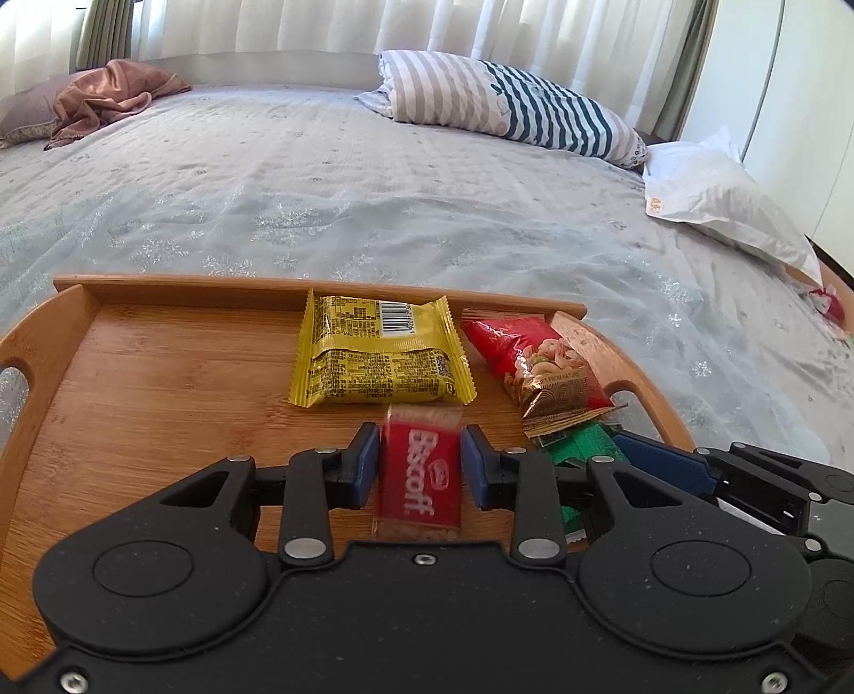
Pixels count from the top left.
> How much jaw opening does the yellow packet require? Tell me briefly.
Close to 0.086 metres.
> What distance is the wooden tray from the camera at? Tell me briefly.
0.166 metres or so.
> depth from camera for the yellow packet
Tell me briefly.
It's roughly 0.195 metres from the lens.
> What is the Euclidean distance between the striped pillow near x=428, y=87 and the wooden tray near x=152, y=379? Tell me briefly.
Estimated: 0.947 metres.
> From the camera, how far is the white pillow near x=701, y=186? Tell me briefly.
About 0.693 metres.
